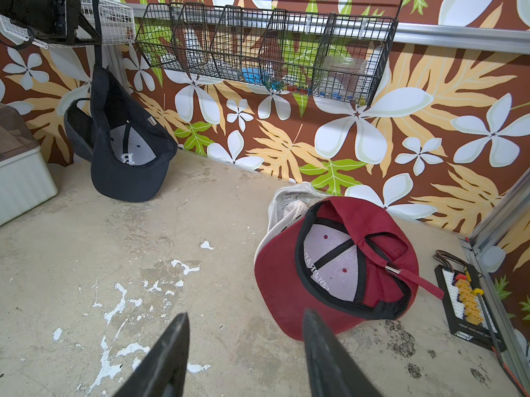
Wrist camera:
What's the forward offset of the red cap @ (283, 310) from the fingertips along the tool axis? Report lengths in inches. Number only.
7.7
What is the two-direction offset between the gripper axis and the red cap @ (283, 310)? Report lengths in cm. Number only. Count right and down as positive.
[6.3, 23.8]
